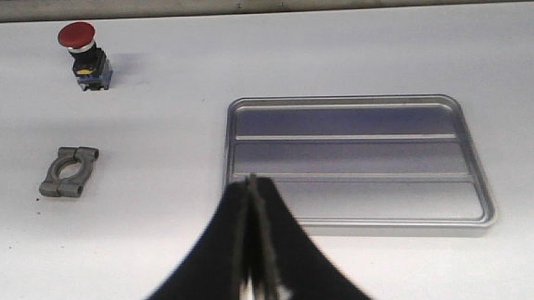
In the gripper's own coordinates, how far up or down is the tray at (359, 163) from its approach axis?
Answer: down: 14.4 cm
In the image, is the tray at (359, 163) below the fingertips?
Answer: no
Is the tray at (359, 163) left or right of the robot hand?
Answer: right
